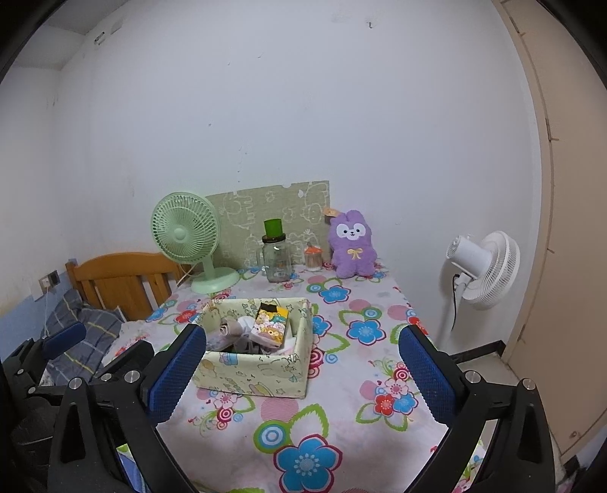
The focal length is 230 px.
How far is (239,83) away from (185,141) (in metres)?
0.28

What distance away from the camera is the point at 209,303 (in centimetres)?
42.8

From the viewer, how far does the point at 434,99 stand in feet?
1.97

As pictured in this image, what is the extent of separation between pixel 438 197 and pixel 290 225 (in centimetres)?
55.8

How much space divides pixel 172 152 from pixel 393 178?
806mm

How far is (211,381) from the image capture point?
31.6cm

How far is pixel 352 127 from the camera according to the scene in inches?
26.45

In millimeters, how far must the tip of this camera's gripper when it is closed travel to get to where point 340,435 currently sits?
235

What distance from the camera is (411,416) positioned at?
24.9cm

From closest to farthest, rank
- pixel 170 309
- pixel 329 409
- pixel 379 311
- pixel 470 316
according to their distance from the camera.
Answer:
pixel 329 409
pixel 379 311
pixel 170 309
pixel 470 316

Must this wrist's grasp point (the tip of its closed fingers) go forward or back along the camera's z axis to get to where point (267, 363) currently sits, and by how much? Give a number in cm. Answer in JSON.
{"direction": "forward", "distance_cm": 15.4}

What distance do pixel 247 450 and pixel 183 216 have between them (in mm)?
561

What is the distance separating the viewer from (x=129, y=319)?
37.65 inches

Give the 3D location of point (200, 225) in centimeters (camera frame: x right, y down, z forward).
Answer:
(-27.4, -9.4, 58.7)

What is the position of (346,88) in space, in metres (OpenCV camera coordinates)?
(0.151, -0.574, 0.620)

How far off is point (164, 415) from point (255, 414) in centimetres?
29.3

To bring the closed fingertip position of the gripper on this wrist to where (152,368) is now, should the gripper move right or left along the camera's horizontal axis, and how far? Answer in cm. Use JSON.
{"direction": "left", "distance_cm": 5.8}

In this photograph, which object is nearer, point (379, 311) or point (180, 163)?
point (379, 311)

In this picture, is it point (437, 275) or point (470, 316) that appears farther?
point (470, 316)

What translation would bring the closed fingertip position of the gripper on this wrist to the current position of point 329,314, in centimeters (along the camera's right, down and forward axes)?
(6.4, 8.9, 39.5)

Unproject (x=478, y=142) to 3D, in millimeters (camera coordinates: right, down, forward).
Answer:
(699, -466, 638)

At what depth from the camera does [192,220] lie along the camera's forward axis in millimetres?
575

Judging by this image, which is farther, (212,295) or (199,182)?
(199,182)

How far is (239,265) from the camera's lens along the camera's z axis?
2.818ft

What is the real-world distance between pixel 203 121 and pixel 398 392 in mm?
932

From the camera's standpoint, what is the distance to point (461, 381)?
60mm

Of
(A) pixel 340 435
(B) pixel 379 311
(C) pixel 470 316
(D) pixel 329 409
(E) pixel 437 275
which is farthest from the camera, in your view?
(C) pixel 470 316
